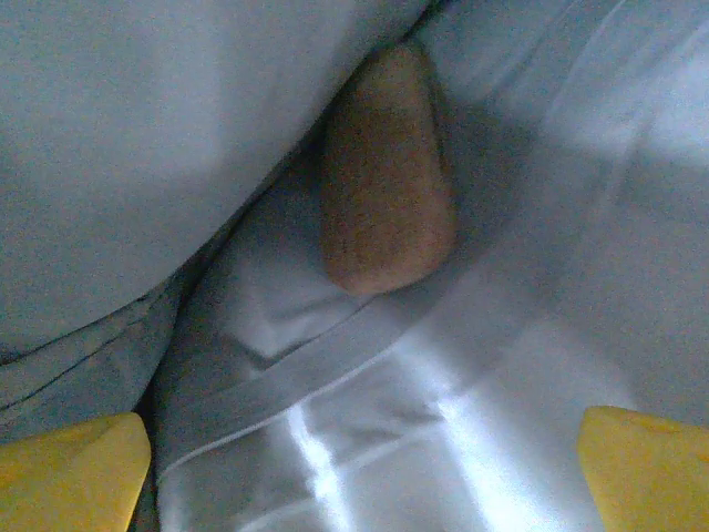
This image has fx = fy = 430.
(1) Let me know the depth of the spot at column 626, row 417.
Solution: 83 millimeters from the camera.
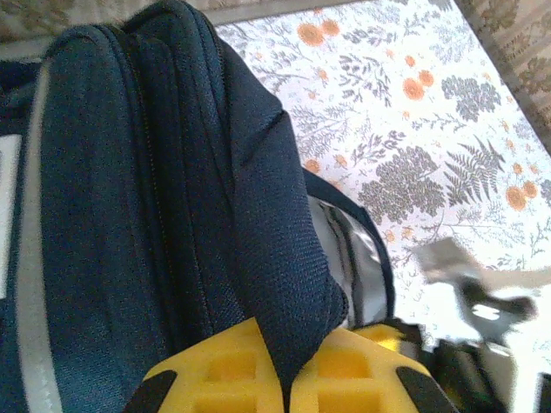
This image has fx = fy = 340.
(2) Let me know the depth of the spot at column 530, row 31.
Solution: 595 millimeters from the camera.
